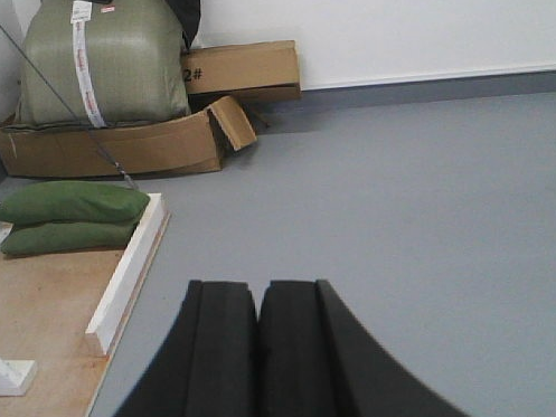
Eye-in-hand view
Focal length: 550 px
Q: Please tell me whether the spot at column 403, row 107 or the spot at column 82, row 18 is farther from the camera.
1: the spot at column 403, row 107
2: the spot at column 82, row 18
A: 1
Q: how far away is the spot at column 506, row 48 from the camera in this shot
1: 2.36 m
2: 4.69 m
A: 1
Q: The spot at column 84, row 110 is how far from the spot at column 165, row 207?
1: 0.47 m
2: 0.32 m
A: 1
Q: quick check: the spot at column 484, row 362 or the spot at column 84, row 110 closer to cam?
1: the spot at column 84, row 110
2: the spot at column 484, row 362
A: 2
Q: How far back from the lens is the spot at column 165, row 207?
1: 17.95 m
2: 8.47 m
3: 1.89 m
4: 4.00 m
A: 3
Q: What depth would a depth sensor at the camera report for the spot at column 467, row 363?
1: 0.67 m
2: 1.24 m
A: 2
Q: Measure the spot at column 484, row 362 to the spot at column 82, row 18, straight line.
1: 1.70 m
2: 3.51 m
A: 1
